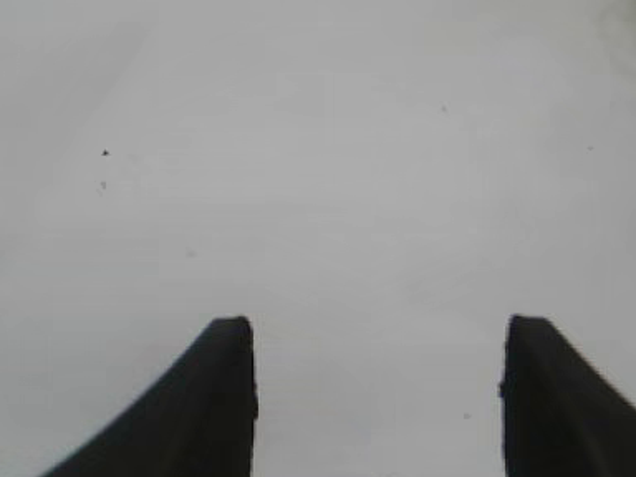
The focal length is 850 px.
Between the point at <174, 388> and the point at <297, 183>, the one that comes first in depth is the point at <174, 388>.
Between the point at <583, 423> and the point at <312, 183>, the one that comes first in depth is the point at <583, 423>.
The range from the camera to the point at <322, 272> is thirty-eight centimetres.
The depth of the point at <134, 141> is forty-two centimetres.
The estimated depth of the point at <315, 252> from the camera is thirty-nine centimetres.
As the crow flies, the point at <312, 183> to the point at <134, 141> is nine centimetres.
